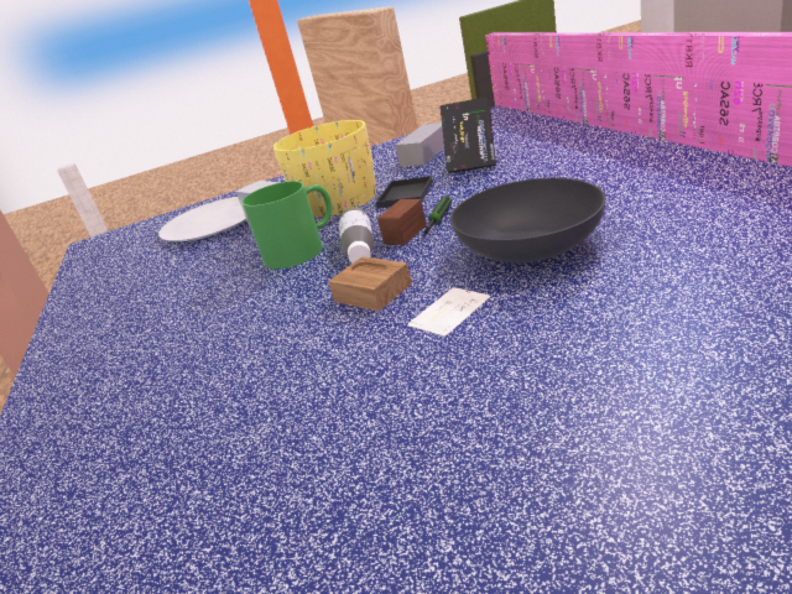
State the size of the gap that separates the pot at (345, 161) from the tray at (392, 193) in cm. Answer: 2.2
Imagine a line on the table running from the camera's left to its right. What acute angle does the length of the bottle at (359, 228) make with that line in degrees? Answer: 83
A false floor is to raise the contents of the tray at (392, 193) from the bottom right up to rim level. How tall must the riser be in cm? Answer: 1.1
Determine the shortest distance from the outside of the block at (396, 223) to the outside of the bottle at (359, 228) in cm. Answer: 1.2
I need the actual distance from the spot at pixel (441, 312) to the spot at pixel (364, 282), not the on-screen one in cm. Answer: 10.2
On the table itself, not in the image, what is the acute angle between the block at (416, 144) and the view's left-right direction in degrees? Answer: 62
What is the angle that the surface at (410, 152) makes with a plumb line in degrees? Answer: 0
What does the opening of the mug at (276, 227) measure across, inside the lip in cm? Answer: 8.8
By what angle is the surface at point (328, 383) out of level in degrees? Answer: 0
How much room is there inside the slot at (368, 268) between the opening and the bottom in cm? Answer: 0.4
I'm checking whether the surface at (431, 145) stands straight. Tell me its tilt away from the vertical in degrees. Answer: 1
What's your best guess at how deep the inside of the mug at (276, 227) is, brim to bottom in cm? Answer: 9.6
